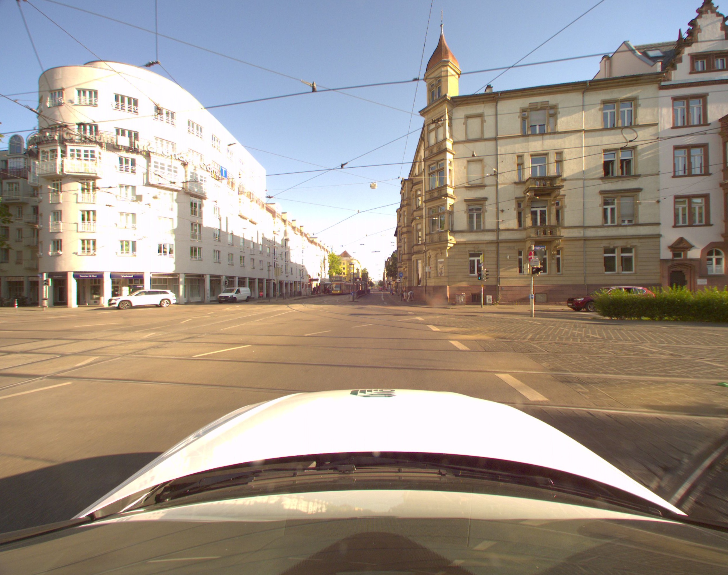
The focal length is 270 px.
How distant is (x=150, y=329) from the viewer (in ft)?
33.9

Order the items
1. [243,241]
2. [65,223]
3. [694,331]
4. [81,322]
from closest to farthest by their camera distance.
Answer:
[694,331] → [81,322] → [65,223] → [243,241]

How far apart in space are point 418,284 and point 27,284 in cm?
4835

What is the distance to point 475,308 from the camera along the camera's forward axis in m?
21.3

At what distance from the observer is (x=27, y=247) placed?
33.9 metres

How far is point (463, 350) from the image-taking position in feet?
22.1

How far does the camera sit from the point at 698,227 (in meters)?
20.8

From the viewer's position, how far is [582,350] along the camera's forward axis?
21.5 feet

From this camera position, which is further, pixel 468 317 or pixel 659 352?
pixel 468 317

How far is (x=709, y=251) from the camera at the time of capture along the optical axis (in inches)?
906

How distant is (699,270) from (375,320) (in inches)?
1033

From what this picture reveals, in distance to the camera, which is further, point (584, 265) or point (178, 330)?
point (584, 265)

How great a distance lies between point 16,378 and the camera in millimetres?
4717

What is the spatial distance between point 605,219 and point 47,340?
107ft

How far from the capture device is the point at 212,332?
9795 mm

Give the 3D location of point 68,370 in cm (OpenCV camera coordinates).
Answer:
(-576, 160, 523)

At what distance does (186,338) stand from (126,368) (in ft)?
10.9

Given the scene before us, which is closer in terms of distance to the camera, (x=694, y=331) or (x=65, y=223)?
(x=694, y=331)

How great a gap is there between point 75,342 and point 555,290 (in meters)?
27.8

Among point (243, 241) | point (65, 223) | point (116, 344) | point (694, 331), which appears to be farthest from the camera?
point (243, 241)

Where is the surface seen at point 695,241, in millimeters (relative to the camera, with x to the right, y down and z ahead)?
(24971, -3382, 20853)

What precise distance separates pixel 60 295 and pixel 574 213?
61.3 m

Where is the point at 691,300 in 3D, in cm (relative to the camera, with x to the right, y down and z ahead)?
(1394, 64, 1179)
